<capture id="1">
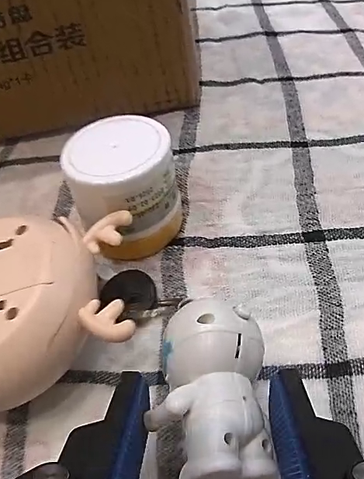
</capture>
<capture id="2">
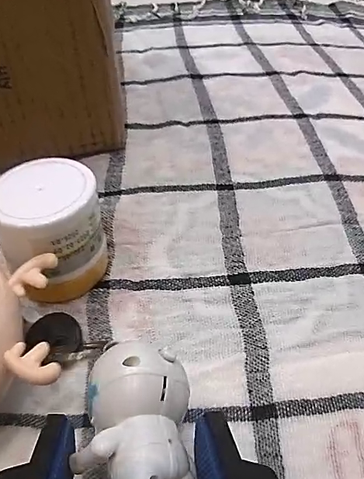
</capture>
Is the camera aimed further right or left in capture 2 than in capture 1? right
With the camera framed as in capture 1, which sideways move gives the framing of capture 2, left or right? right
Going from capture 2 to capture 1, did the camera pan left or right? left
